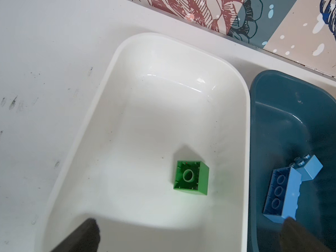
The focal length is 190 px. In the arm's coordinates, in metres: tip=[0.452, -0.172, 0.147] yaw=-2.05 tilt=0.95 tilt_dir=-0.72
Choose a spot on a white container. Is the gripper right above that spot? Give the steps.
White container: at (153, 71)
Going straight down, the gripper lands at: (149, 221)
Error right in the image ≈ -0.011 m (measured parallel to the ground, though from here the point appears right of the landing spot)
Error up in the image ≈ 0.177 m
Image right, in the arm's axes = (cos(yaw), sin(yaw)) = (cos(-2.05), sin(-2.05)) = (-0.461, -0.887)
Image up, in the arm's axes = (-sin(yaw), cos(yaw)) = (0.887, -0.461)
Move = error right × image right + error up × image up = -0.011 × (-0.461, -0.887) + 0.177 × (0.887, -0.461) = (0.162, -0.072) m
Goal = tip + move = (0.452, -0.172) + (0.162, -0.072) = (0.614, -0.244) m
Distance to move = √(0.162² + (-0.072)²) = 0.177 m
Lined up (within 0.02 m)? 0.177 ≥ 0.02, so no
